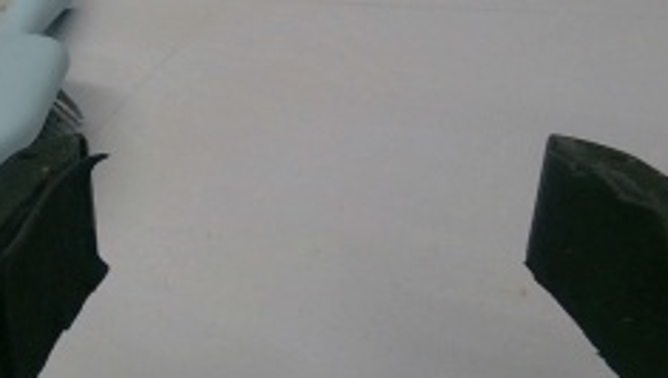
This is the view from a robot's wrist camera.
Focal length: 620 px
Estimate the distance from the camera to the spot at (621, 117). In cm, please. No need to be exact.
24 cm
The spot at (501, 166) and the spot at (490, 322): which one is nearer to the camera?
the spot at (490, 322)
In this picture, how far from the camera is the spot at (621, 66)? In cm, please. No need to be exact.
27 cm
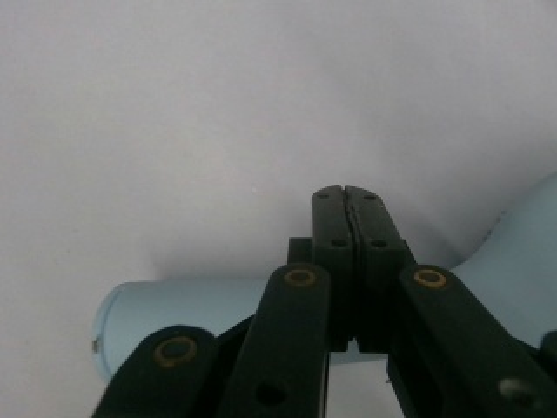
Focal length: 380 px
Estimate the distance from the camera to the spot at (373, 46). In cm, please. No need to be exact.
13 cm
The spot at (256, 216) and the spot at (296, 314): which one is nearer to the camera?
the spot at (296, 314)
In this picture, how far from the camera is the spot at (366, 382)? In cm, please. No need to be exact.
12 cm
